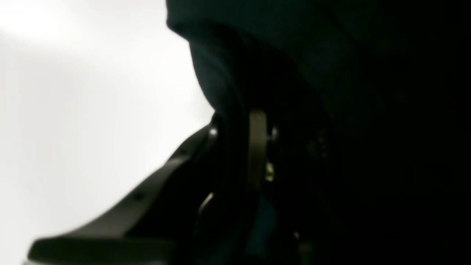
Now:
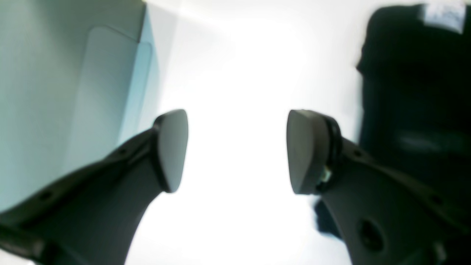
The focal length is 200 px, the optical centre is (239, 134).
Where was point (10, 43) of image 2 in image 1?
out of view
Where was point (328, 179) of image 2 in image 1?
on the gripper
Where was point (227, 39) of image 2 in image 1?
out of view
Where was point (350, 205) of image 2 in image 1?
on the gripper
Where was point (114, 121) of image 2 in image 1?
out of view
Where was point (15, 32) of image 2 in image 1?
out of view
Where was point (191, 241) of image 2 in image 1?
out of view
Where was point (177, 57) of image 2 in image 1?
out of view
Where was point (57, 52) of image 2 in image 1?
out of view
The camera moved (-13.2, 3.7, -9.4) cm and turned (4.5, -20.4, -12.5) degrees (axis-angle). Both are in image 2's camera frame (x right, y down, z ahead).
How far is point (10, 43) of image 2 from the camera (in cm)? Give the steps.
In image 1: out of view, so can't triangulate
Estimated depth ≈ 32.2 cm
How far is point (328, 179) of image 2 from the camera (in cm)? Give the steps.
In image 1: it moves with the camera, so can't triangulate
Estimated depth ≈ 8.0 cm
